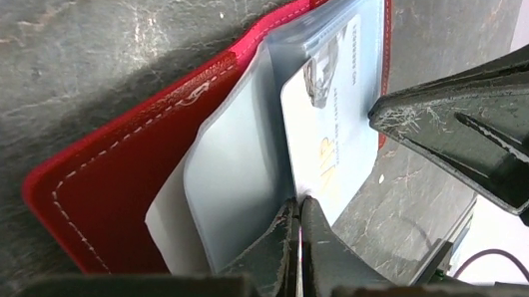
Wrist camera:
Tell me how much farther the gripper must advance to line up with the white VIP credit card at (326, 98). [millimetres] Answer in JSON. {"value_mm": 24}
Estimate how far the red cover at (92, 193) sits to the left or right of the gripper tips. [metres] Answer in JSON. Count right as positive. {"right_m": -0.044}
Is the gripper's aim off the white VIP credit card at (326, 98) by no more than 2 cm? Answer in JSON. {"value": false}
